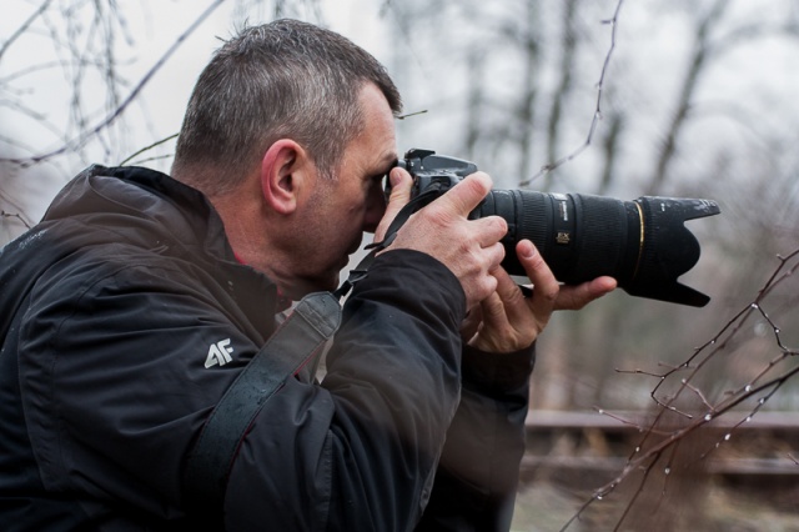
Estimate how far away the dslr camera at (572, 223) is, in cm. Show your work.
Edge pixels: (399, 211), (695, 262)
True size ≈ 28.8 cm
Size in the image = √((695 - 399)² + (262 - 211)²) = 300 px
Focal length ≈ 3110 px
Depth = focal length · true size / size in the image = 3110 · 28.8 / 300 = 298.6 cm
